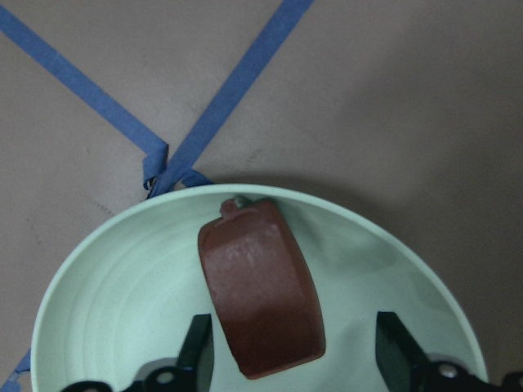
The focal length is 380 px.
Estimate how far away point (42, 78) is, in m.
0.172
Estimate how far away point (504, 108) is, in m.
0.148
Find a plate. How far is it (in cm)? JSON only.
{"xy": [120, 302], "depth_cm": 18.1}
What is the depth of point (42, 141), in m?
0.177
